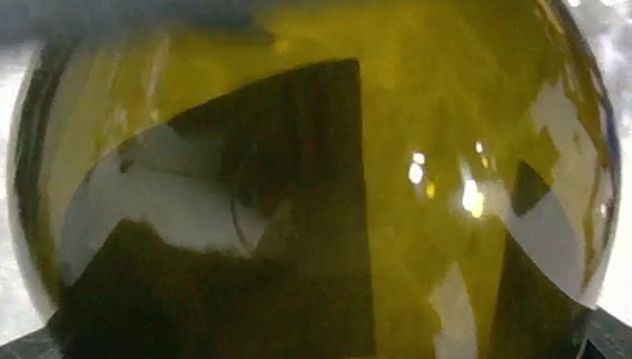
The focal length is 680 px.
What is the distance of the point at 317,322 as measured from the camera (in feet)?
0.213

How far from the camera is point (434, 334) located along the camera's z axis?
0.066 meters

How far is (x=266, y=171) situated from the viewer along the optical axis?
0.215ft

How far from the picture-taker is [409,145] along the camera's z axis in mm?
65

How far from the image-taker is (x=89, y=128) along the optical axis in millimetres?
70

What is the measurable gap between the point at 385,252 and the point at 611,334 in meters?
0.054

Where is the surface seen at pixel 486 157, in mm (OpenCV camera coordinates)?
(17, -2, 66)

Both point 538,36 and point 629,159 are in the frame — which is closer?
point 538,36

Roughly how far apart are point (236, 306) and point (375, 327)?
0.044ft

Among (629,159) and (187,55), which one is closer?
(187,55)

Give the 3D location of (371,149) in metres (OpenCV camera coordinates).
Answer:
(0.006, -0.003, 0.065)

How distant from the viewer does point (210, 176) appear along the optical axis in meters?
0.067

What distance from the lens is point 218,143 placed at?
0.067 metres

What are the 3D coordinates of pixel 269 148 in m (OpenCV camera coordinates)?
(-0.004, -0.003, 0.066)

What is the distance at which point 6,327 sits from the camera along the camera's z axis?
0.766 ft

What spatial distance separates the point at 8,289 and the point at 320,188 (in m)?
0.199

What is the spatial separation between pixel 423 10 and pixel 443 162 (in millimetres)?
15

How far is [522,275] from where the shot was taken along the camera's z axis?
0.069 meters

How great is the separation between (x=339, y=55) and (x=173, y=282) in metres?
0.028
